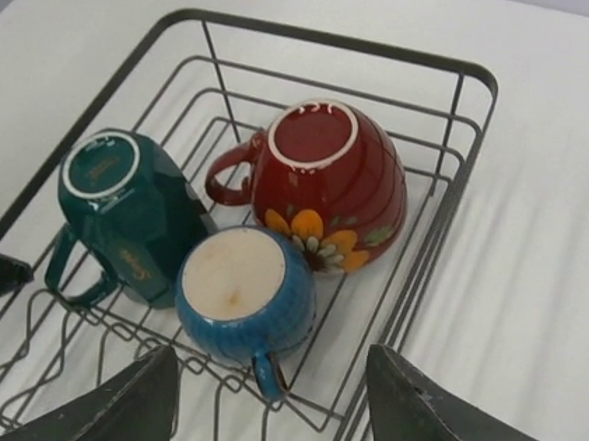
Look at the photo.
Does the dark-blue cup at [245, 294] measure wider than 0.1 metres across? no
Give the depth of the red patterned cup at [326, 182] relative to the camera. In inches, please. Roughly 12.8 inches from the viewpoint.
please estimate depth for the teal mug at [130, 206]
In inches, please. It's about 12.3 inches away.
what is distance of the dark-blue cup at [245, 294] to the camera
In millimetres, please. It's about 312 millimetres away.
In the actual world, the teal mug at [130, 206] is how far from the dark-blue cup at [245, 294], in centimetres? Around 8.2 centimetres.
